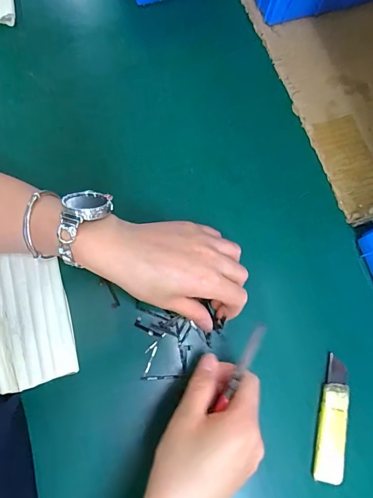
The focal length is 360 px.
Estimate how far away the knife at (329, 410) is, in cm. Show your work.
Opposite edges: (339, 360), (327, 484)
Actual size parallel to the image plane ≈ 11.6 cm
Size in pixels = sqrt((339 - 327)^2 + (484 - 360)^2) = 125 px
Distance from the camera = focal length * actual size / size in pixels = 360 * 11.6 / 125 = 33.4 cm
